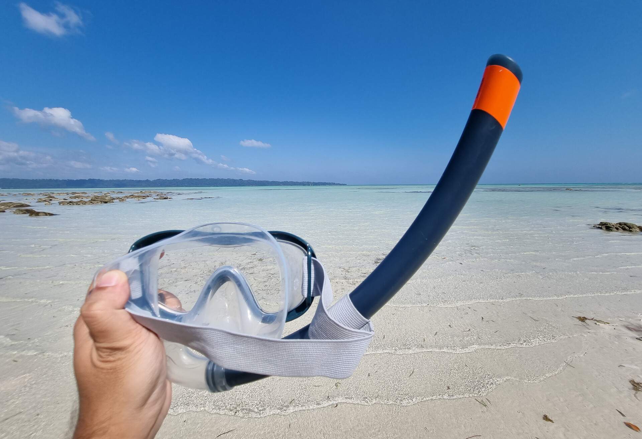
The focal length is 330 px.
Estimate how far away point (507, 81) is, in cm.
20.6
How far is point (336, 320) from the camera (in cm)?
23.7
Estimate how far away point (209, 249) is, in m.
0.34
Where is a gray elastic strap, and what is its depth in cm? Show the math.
Position in the image: (282, 353)
Edge pixels: (137, 321), (370, 338)
Size in the image = √((370 − 137)² + (338 − 321)²) = 234 px
Real size ≈ 17.0 cm
Distance = focal length × real size ÷ size in the image = 330 × 17.0 ÷ 234 = 24.0 cm
